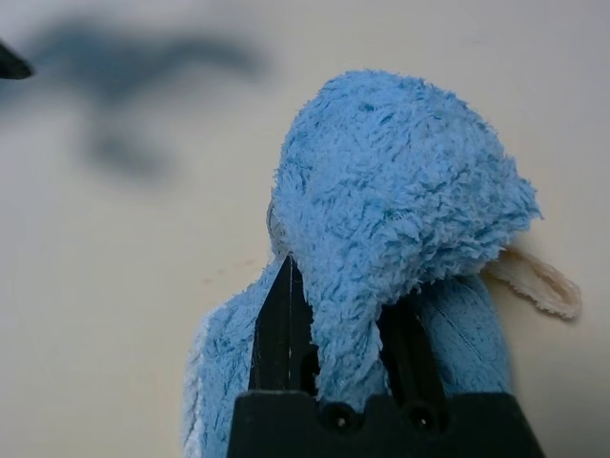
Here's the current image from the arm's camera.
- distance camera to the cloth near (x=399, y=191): 8.1 centimetres
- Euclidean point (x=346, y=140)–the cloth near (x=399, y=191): 1.9 centimetres
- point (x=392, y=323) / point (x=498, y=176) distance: 4.2 centimetres
